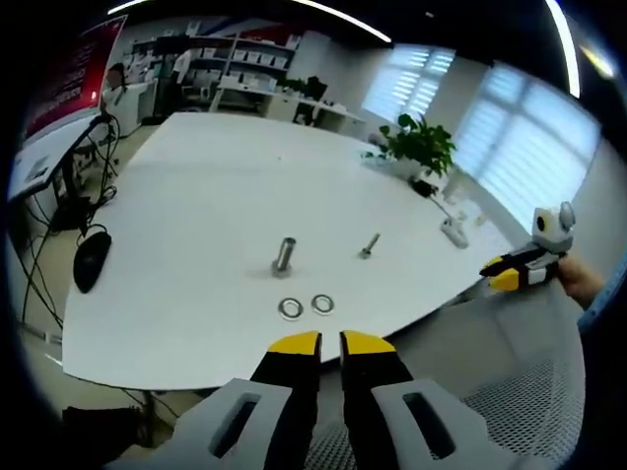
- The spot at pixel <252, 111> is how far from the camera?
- It's about 409.9 centimetres away.
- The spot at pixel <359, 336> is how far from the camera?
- It's about 8.9 centimetres away.
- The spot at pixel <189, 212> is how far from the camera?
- It's about 35.4 centimetres away.
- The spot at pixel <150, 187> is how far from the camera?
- It's about 36.3 centimetres away.
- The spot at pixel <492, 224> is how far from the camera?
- It's about 131.7 centimetres away.
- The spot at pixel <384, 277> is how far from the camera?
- It's about 39.8 centimetres away.
